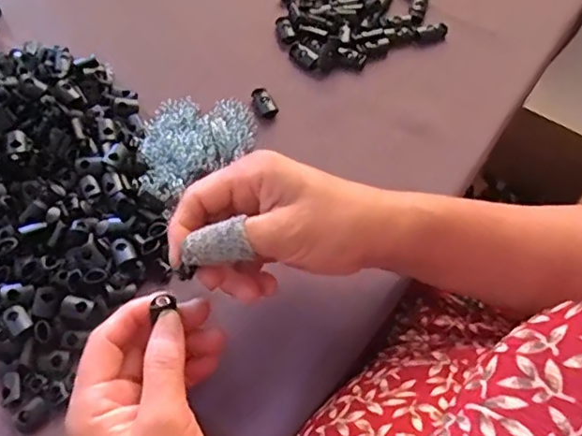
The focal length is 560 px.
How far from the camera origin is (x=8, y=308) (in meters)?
0.351

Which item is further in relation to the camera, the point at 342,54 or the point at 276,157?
the point at 342,54

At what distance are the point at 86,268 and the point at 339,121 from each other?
0.754 feet

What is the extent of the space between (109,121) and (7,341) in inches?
7.22

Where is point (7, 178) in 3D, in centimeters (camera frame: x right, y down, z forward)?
(-21.2, -3.0, 40.7)

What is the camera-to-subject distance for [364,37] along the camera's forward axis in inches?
19.31

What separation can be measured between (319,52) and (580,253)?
25.9cm

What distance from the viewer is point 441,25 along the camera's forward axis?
494 millimetres

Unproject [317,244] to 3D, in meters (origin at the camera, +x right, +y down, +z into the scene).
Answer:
(0.014, 0.014, 0.298)

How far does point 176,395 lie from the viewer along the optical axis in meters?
0.272

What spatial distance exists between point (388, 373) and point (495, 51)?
0.311m

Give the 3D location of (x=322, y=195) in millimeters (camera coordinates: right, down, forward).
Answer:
(17, -12, 299)

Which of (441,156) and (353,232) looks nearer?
(353,232)

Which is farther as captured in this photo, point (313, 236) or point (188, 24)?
point (188, 24)

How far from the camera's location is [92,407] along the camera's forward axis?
27.2cm

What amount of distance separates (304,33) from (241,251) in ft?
0.894

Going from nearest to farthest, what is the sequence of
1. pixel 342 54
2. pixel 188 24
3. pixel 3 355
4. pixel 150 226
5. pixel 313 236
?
1. pixel 313 236
2. pixel 3 355
3. pixel 150 226
4. pixel 342 54
5. pixel 188 24

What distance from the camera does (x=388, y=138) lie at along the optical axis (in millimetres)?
446

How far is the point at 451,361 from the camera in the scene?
32.1 cm

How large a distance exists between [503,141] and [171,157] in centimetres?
74.6

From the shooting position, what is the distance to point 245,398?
343mm

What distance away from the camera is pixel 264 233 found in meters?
0.292

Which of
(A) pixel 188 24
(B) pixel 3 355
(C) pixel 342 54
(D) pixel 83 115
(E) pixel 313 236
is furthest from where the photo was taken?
(A) pixel 188 24
